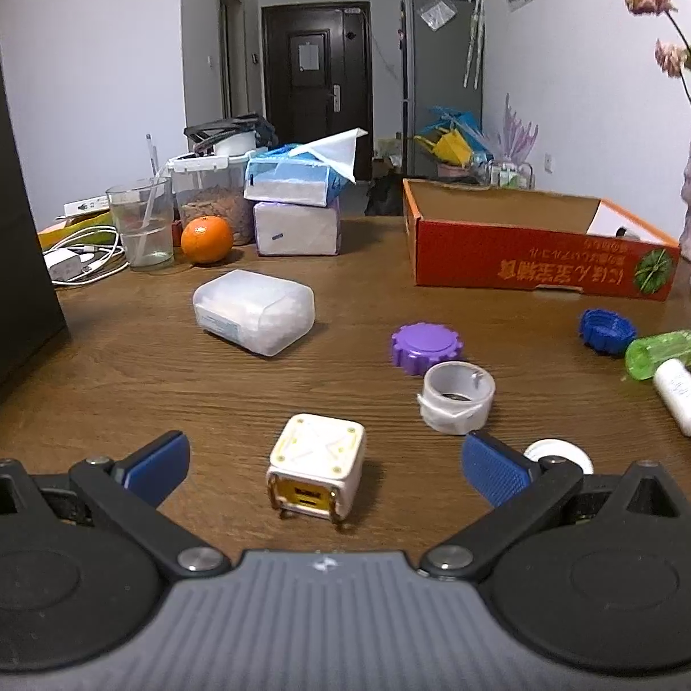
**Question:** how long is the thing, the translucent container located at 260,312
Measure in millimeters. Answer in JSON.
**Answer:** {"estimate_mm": 103}

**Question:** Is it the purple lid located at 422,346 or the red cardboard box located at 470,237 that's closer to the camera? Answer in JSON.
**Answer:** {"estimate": "purple lid"}

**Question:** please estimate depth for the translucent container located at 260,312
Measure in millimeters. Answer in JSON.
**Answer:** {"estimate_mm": 316}

